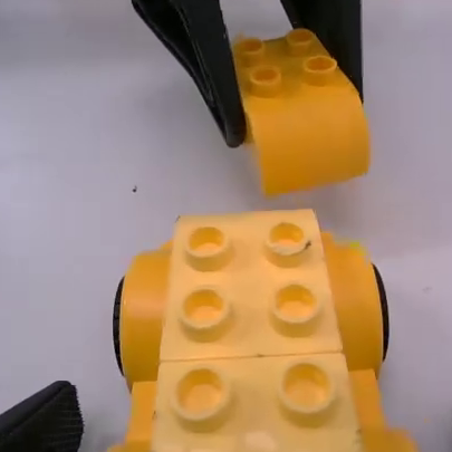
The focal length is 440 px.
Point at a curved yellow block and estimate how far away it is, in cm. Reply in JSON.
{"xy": [306, 136], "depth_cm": 11.9}
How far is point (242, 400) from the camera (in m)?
0.068
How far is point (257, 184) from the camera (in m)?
0.167
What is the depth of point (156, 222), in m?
0.154
